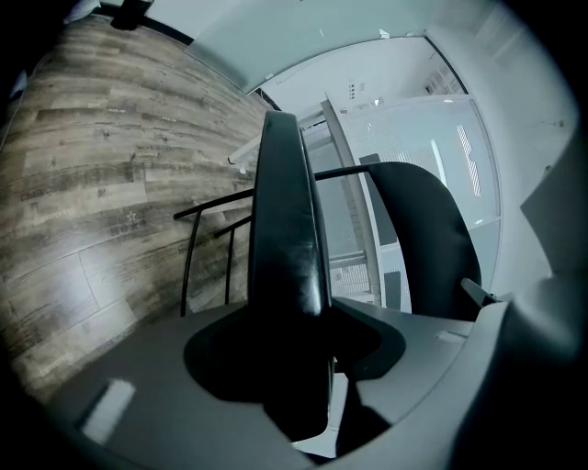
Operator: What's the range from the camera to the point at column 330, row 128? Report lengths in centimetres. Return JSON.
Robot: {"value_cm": 59.0}
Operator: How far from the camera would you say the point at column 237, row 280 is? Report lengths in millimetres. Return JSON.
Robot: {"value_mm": 741}
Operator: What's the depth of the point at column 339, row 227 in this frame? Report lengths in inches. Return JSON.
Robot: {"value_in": 49.6}
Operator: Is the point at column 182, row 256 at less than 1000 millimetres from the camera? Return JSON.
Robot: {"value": true}
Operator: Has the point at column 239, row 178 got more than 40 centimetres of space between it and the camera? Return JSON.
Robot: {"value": true}
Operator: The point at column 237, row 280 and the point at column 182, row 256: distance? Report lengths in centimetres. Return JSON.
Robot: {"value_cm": 33.3}
